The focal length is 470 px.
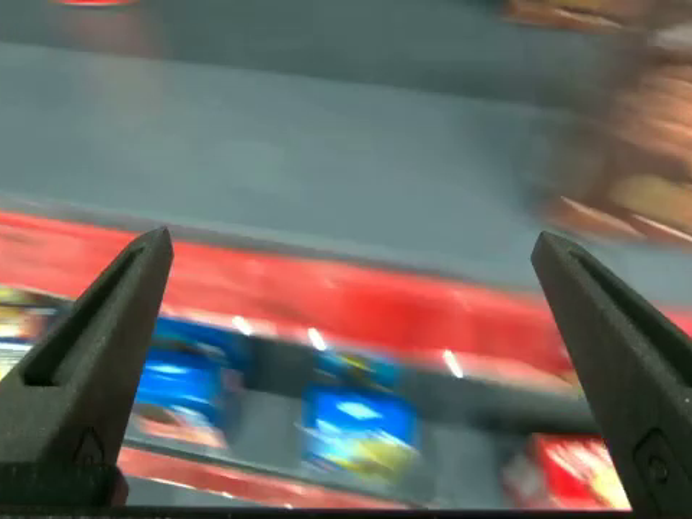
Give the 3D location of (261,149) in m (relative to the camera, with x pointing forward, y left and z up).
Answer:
(0.251, 0.045, 0.059)

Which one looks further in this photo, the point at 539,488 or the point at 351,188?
the point at 539,488

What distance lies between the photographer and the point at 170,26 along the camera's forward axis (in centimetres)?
33.6

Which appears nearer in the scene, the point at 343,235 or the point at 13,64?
the point at 343,235

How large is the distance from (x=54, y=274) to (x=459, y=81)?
0.254 meters

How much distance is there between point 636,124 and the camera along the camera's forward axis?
0.186 meters

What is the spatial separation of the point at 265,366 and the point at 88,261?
376 mm

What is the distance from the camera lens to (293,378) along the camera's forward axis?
56.6cm

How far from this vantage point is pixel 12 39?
312 millimetres

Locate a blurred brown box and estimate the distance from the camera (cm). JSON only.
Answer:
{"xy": [685, 144], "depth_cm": 18.4}

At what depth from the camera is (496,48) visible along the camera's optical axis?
0.326 m

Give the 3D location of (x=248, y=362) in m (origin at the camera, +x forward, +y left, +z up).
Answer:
(0.553, 0.115, -0.120)

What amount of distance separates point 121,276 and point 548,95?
0.270 meters

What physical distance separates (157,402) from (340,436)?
0.592 ft

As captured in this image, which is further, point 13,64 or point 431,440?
point 431,440

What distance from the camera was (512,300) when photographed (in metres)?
0.200

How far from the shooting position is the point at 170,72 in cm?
29.7

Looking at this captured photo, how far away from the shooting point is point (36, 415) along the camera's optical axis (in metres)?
0.067
